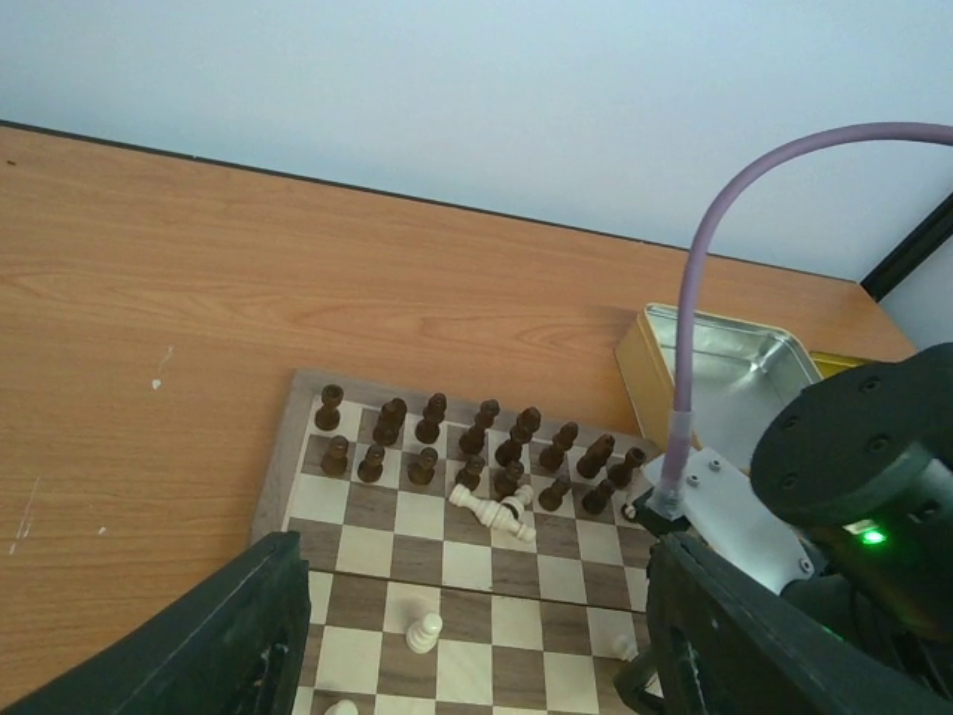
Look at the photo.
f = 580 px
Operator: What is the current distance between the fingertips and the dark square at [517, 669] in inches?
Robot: Approximately 10.2 inches
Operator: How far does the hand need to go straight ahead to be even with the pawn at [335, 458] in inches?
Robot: Approximately 8.8 inches
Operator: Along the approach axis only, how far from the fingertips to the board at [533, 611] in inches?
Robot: Approximately 6.9 inches
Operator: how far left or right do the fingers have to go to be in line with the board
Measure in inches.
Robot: Right 1.3 inches
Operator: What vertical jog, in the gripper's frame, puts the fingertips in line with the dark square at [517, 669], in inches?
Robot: Down 8.5 inches
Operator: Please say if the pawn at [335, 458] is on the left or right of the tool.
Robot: Left
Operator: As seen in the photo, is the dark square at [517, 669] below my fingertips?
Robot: Yes
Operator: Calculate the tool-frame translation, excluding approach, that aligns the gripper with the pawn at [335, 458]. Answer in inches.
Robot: Left 3.4 inches, down 5.1 inches
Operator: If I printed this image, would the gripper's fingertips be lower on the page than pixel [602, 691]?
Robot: No
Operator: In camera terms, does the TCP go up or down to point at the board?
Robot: Down
